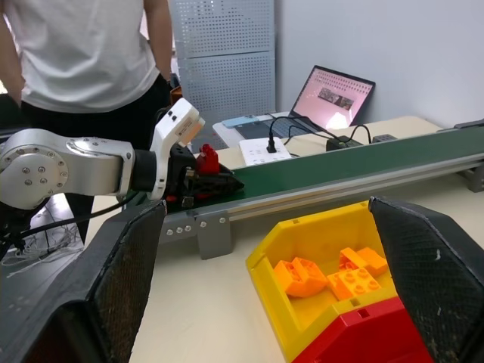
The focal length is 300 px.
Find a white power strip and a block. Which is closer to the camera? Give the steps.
White power strip: pixel (255, 154), depth ≈ 61.2 cm
Block: pixel (346, 283), depth ≈ 29.0 cm
Comparison: 29.0 < 61.2
Closer to the camera: block
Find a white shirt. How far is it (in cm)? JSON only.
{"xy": [88, 60], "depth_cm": 77.9}
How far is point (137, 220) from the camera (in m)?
0.078
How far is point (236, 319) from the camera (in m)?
0.309
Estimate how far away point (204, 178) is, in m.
0.355
